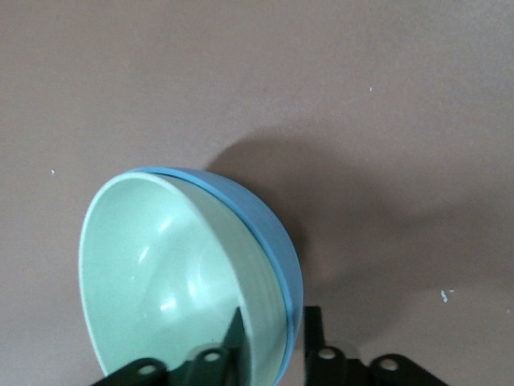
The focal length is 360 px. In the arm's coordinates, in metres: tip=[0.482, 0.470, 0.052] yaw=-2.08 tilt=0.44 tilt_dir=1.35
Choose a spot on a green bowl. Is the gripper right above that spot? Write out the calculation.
Green bowl: pixel (171, 261)
Where the gripper would land: (313, 284)
Offset right in the image: about -0.078 m
Offset up in the image: about 0.011 m
Image right, in the arm's axes = (cos(yaw), sin(yaw)) = (cos(-2.08), sin(-2.08)) = (-0.487, -0.873)
Image up, in the arm's axes = (-sin(yaw), cos(yaw)) = (0.873, -0.487)
Move = offset right * image right + offset up * image up = -0.078 * (-0.487, -0.873) + 0.011 * (0.873, -0.487) = (0.048, 0.063) m
Target = tip + move = (0.482, 0.470) + (0.048, 0.063) = (0.530, 0.533) m
Distance to move = sqrt(0.048^2 + 0.063^2) = 0.079 m
Lined up (within 0.02 m)? 0.079 >= 0.02, so no
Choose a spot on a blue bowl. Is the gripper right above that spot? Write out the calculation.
Blue bowl: pixel (264, 225)
Where the gripper would land: (313, 284)
Offset right in the image: about -0.005 m
Offset up in the image: about 0.048 m
Image right, in the arm's axes = (cos(yaw), sin(yaw)) = (cos(-2.08), sin(-2.08)) = (-0.487, -0.873)
Image up, in the arm's axes = (-sin(yaw), cos(yaw)) = (0.873, -0.487)
Move = offset right * image right + offset up * image up = -0.005 * (-0.487, -0.873) + 0.048 * (0.873, -0.487) = (0.044, -0.019) m
Target = tip + move = (0.482, 0.470) + (0.044, -0.019) = (0.526, 0.451) m
Distance to move = sqrt(0.044^2 + (-0.019)^2) = 0.048 m
Lined up (within 0.02 m)? 0.048 >= 0.02, so no
